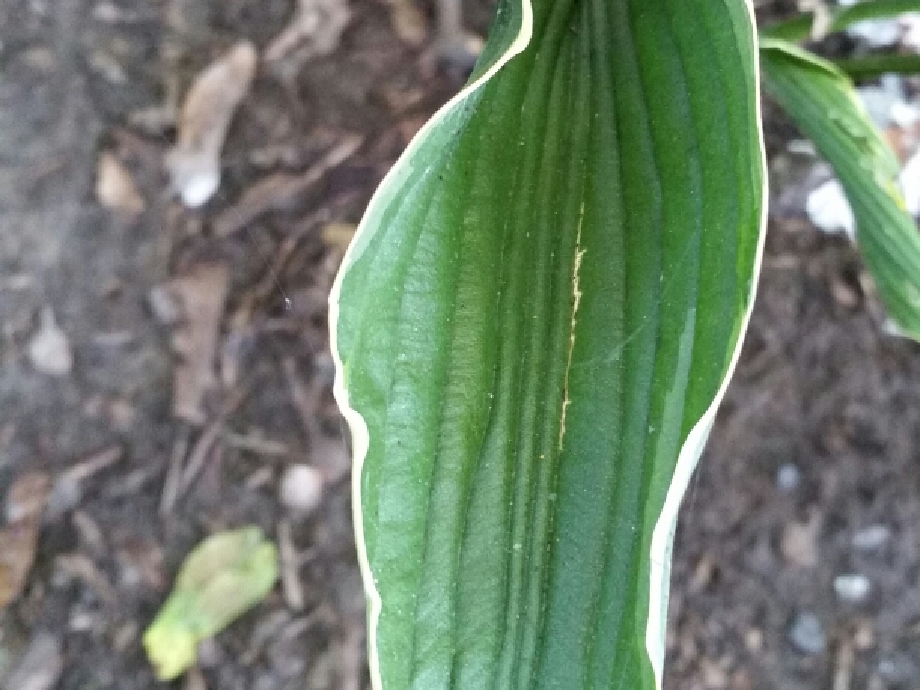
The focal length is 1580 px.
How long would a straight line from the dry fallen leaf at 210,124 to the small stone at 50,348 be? 6.5 cm
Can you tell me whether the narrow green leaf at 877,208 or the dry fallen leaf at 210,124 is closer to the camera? The narrow green leaf
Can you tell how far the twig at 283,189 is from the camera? 37.5 cm
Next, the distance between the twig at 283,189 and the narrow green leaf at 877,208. 14.8 cm
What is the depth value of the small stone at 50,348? 36.6 cm
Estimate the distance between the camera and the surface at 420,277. 24.4 cm
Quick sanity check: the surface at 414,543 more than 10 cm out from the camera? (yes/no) Yes
